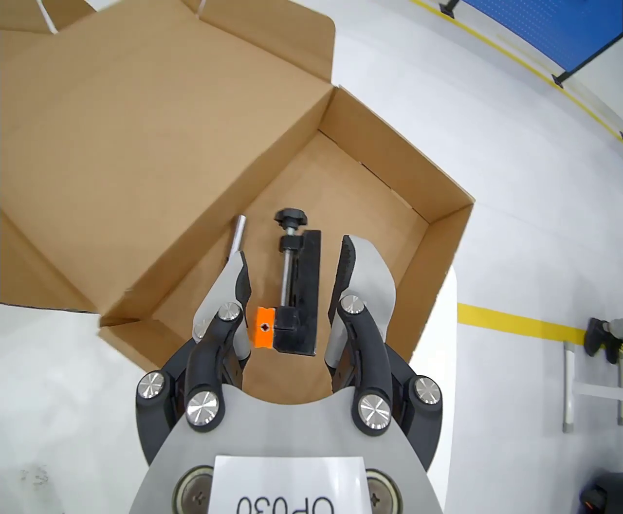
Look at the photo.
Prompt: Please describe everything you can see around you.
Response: Your two-fingered gripper is open over a cardboard box with its lid folded back. Inside the box are a black clamp-like part with a knob and an orange piece, and a metal rod beside it. Beyond the box is a pale floor with yellow lines, a blue panel in the upper right, and part of a person's dark shoe at the right edge.

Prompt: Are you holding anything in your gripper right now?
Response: No, the gripper's fingers are open.

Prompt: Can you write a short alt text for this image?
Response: A robot gripper reaches into an open cardboard box containing a black clamp-like part with an orange piece.

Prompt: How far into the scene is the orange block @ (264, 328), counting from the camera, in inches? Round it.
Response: 7 in

